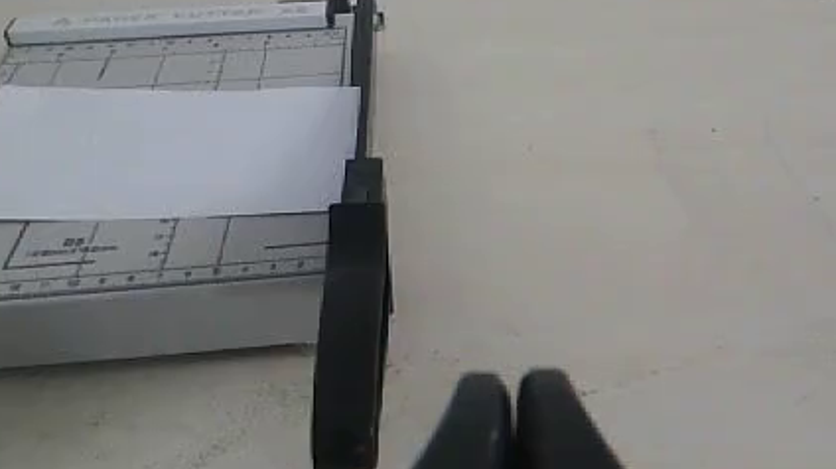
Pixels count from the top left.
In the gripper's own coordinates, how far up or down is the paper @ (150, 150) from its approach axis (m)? 0.065 m down.
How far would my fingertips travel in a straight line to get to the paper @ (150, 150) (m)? 0.350 m.
